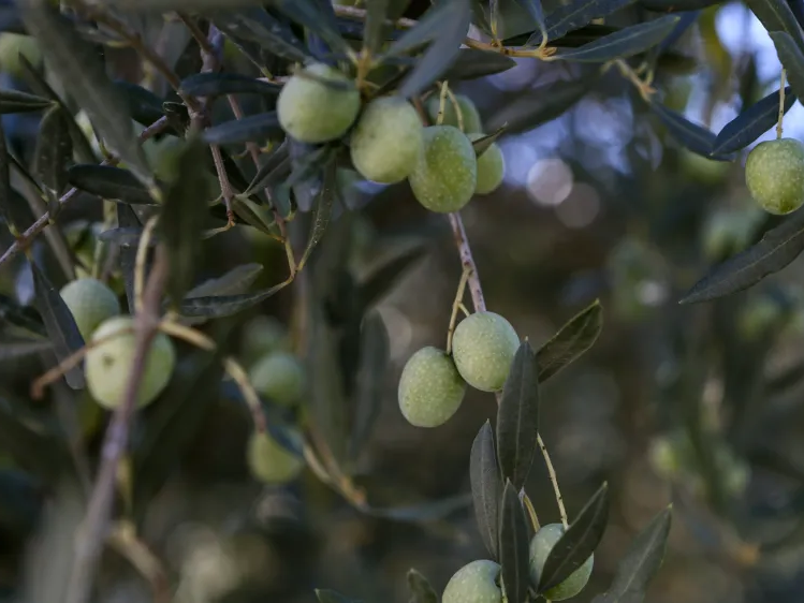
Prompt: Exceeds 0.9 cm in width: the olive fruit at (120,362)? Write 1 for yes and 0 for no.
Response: 1

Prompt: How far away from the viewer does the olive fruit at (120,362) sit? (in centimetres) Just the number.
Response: 29.1

